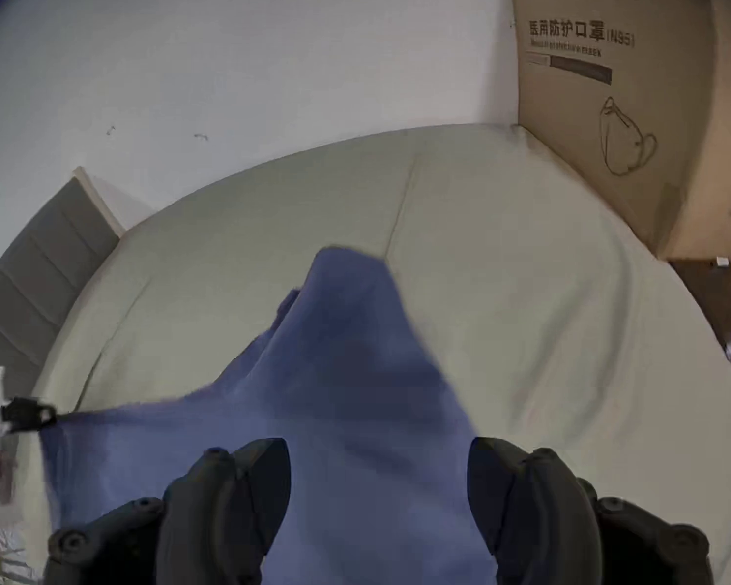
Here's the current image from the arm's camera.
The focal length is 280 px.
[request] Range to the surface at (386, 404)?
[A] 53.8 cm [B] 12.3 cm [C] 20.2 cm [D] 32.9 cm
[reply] C
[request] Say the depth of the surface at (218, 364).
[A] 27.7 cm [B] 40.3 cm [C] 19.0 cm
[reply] A
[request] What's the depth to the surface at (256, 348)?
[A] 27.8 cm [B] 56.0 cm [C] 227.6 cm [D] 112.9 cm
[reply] A
